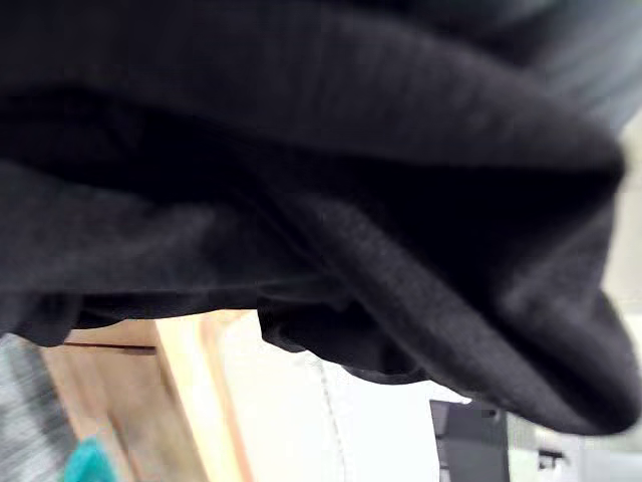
Pixel (543, 396) appears at a camera distance of 2.7 inches.
Pixel (519, 373) appears at a camera distance of 2.7 inches.
Pixel (383, 129) appears at a camera distance of 2.3 inches.
Pixel (92, 283) appears at a camera distance of 2.6 inches.
Pixel (103, 324) appears at a camera distance of 4.9 inches.
Pixel (163, 103) appears at a camera distance of 2.2 inches.
In the real scene, pixel (163, 103) and pixel (519, 373) are separated by 3.6 inches, point to point.
